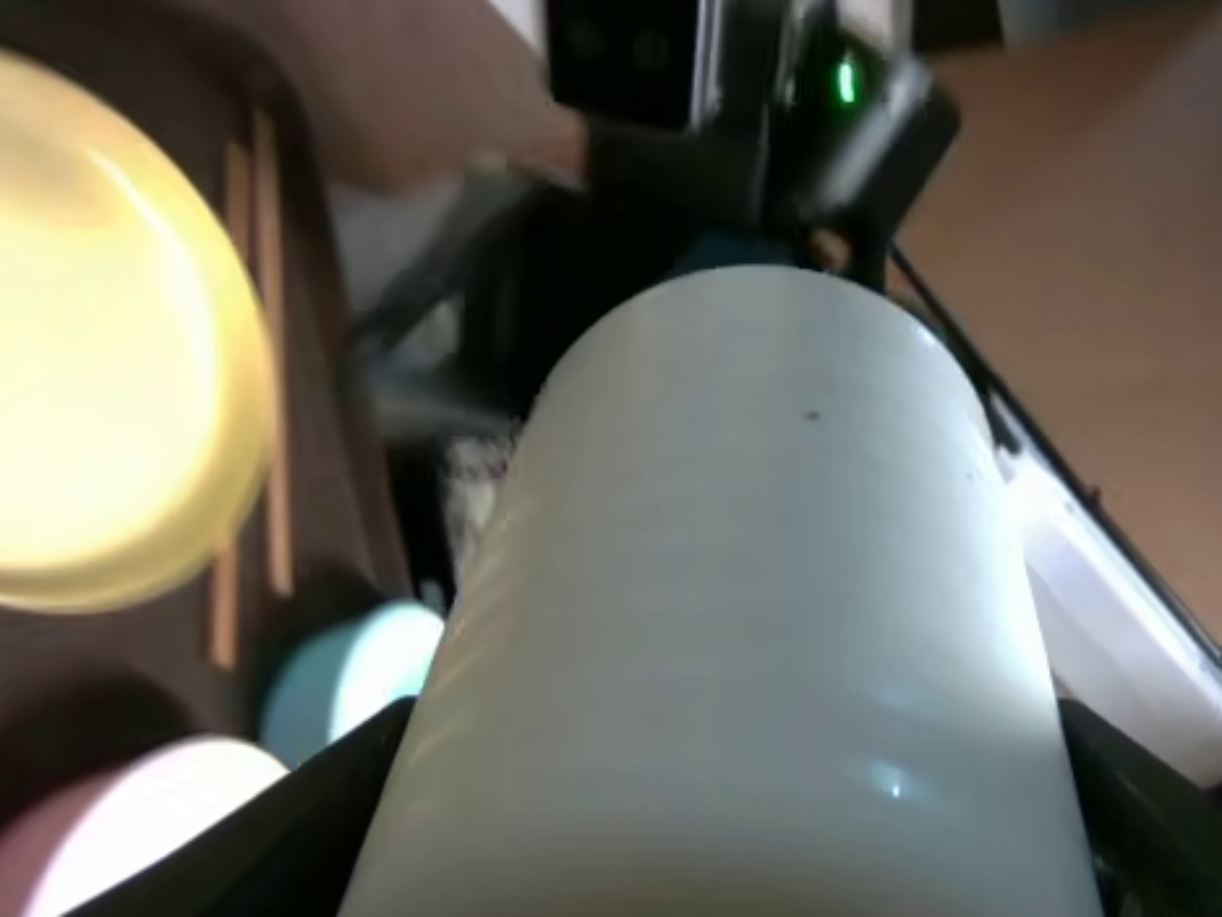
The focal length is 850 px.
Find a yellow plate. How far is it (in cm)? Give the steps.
Location: (74, 343)
Edges: (77, 87), (77, 610)
Size in the image = 610 - 87 = 523 px
Real size ≈ 19.0 cm
Distance = focal length · real size / size in the image = 850 · 19.0 / 523 = 30.9 cm
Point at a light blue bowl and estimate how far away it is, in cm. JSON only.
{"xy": [359, 667], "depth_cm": 38.7}
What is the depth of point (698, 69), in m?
0.188
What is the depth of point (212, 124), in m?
0.392
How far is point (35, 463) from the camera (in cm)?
28.8
